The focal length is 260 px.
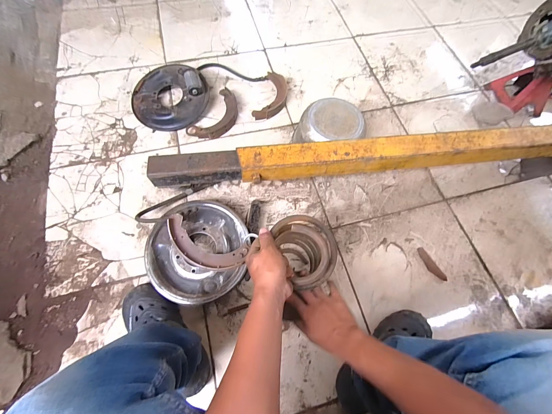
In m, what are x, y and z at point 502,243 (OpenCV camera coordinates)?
(0.688, 0.110, 0.804)

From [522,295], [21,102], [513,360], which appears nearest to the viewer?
[513,360]

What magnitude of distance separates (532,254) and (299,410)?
2.658ft

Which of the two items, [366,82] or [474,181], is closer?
[474,181]

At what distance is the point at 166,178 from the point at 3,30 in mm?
997

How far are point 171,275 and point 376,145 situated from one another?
64.8 centimetres

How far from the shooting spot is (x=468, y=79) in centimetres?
106.8

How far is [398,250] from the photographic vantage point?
2.545 feet

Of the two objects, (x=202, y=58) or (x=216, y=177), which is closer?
(x=216, y=177)

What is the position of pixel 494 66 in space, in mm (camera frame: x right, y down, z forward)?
(918, -592, 1102)

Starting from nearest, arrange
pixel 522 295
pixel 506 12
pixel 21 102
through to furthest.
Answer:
1. pixel 522 295
2. pixel 21 102
3. pixel 506 12

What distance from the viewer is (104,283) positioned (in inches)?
26.73

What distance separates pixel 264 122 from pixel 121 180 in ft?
1.658

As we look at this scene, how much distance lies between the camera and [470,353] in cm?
38.4

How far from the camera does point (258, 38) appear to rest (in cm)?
107.9

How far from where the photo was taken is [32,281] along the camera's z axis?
0.668 meters

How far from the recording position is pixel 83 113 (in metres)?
0.874

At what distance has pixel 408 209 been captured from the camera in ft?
2.731

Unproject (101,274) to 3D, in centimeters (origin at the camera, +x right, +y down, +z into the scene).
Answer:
(-47.2, 18.2, 69.0)

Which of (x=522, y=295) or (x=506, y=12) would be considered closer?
(x=522, y=295)

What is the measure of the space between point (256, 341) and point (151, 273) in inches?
17.25

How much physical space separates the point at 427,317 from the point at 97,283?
0.882 m

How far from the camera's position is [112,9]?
1071 millimetres
